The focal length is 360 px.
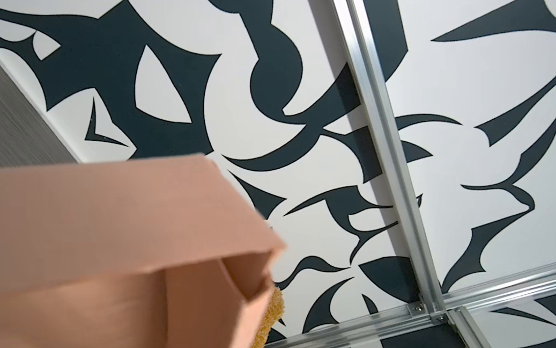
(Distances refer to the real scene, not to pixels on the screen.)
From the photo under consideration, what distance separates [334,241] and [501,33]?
14.18 inches

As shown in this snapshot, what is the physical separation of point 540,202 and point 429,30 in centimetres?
35.9

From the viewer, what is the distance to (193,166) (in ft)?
0.243

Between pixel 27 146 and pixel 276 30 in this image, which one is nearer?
pixel 27 146

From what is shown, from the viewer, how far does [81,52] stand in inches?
18.01

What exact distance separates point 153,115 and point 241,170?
0.536 ft

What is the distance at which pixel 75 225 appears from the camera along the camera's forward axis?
55 millimetres

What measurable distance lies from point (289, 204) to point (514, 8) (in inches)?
14.35

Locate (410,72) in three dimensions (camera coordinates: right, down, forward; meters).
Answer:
(0.167, -0.124, 0.549)

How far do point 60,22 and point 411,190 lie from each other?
0.553 m

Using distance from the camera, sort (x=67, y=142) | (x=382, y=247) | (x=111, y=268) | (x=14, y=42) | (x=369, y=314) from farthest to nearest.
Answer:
(x=369, y=314) > (x=382, y=247) > (x=67, y=142) > (x=14, y=42) > (x=111, y=268)

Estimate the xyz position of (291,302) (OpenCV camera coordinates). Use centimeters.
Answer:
(2.2, 25.5, 76.6)

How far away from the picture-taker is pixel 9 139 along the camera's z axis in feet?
1.217

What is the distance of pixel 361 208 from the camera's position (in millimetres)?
665

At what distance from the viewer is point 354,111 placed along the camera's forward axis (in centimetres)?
57.2

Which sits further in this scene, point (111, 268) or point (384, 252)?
point (384, 252)

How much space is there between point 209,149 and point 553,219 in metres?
0.588

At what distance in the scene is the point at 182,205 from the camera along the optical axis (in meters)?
0.065

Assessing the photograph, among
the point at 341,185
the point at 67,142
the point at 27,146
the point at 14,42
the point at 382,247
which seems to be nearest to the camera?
the point at 27,146

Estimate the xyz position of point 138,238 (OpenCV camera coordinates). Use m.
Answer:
(-0.024, 0.010, 0.057)

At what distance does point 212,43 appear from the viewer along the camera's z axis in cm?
49.0

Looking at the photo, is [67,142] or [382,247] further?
[382,247]

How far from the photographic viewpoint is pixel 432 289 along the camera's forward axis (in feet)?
2.431
